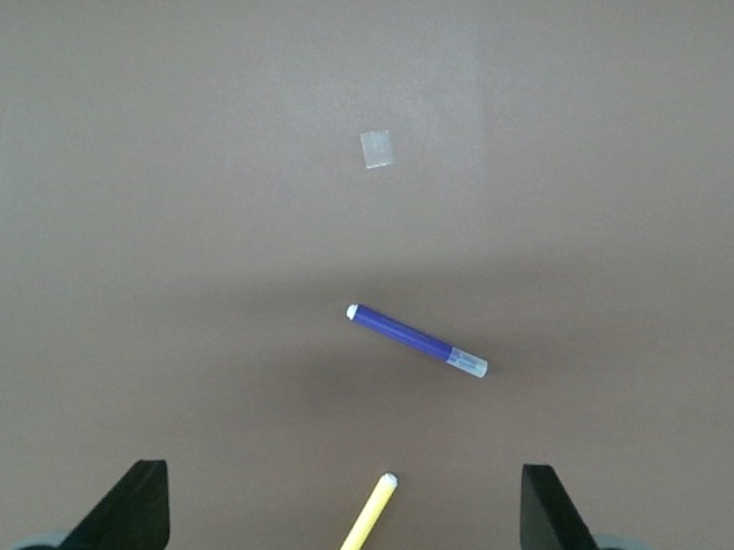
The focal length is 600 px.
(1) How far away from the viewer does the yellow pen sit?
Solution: 21.8 inches.
